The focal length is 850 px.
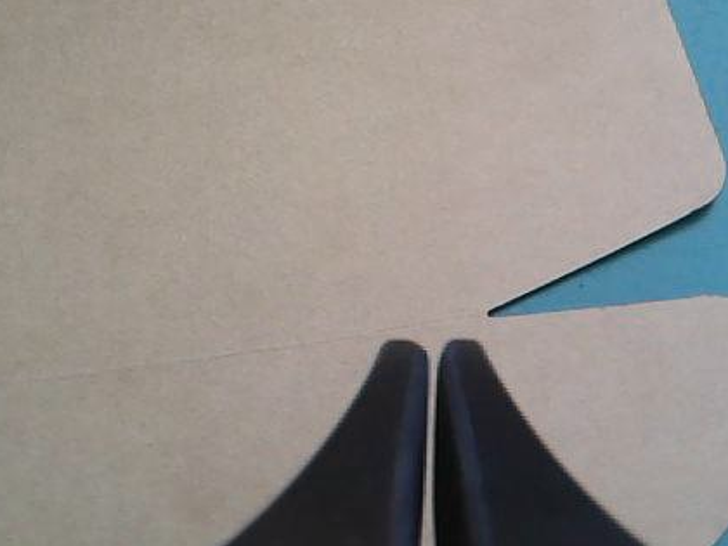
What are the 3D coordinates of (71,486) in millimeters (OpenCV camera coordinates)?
(-91, 66, 287)

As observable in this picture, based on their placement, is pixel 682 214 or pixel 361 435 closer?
pixel 361 435

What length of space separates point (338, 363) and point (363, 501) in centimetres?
21.5

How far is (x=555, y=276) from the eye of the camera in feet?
0.99

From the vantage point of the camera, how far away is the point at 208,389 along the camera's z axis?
0.30 m

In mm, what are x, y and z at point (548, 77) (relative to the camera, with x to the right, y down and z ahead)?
(75, -79, 339)

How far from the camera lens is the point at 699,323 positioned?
0.959 ft

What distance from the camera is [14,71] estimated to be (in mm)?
357

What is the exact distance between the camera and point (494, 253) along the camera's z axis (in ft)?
1.01

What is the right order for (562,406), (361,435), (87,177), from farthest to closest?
(87,177) > (562,406) > (361,435)

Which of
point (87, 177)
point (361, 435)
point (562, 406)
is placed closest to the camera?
point (361, 435)

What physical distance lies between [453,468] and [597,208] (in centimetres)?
23.7

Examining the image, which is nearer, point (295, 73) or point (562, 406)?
point (562, 406)

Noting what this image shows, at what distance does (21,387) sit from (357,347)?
112 mm

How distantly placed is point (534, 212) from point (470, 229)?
0.082 ft

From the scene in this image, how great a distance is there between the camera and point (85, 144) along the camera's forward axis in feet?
1.11

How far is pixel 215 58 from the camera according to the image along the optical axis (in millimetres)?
354

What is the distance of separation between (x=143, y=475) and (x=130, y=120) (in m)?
0.14

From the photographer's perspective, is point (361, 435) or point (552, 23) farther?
point (552, 23)

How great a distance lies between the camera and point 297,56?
0.35 metres

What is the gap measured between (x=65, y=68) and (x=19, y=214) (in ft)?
0.22

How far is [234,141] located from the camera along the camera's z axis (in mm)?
336

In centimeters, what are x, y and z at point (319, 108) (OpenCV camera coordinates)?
(-1.8, -6.6, 34.0)
